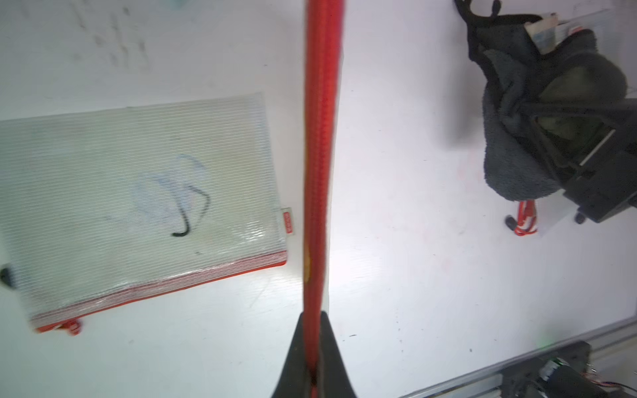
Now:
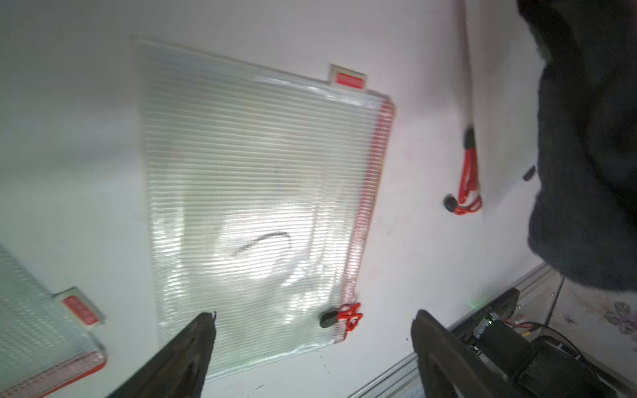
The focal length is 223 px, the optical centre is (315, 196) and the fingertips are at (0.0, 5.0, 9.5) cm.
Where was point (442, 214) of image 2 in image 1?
[503, 230]
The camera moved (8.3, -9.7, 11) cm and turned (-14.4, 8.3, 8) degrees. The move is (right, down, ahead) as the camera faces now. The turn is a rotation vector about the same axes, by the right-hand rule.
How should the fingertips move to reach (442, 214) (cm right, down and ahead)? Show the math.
Same point in image 1: (503, 230)
Lens distortion: small
Without the rotation = (503, 230) rotated by (14.4, -8.3, -8) degrees = (453, 151)
Shift in y = 151 - 214 = -63 px
Pixels from centre = 151 - 196 = -45 px
Depth = (focal length * move down - pixels from centre * move ahead) / shift = (223 * (-9.7) - (-45) * 11) / (-63) = (-2163.1 - (-495)) / (-63) = -1668.1 / (-63) = 26.5 cm
Right of the camera = (x - centre x) * depth / focal length = (442 - 315) * 26.5 / 223 = 15.1 cm
Down from the camera = (y - centre y) * depth / focal length = (214 - 196) * 26.5 / 223 = 2.1 cm
From the fingertips = (right, down, depth) - fingertips = (15.1, 2.1, 26.5) - (0.0, 5.0, 9.5) = (15.1, -2.9, 17.0) cm
Is that point where the fingertips would close? no
